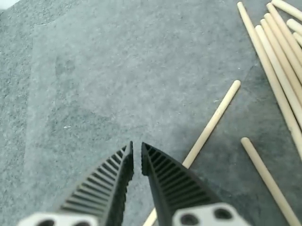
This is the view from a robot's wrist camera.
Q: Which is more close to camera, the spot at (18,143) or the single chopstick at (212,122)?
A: the single chopstick at (212,122)
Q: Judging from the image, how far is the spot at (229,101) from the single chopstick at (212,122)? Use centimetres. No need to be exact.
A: 2 centimetres
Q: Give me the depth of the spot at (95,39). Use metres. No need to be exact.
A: 0.26 metres
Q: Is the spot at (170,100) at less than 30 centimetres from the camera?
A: yes
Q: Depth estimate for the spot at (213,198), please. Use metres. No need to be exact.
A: 0.08 metres
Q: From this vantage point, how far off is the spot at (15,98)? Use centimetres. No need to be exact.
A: 28 centimetres
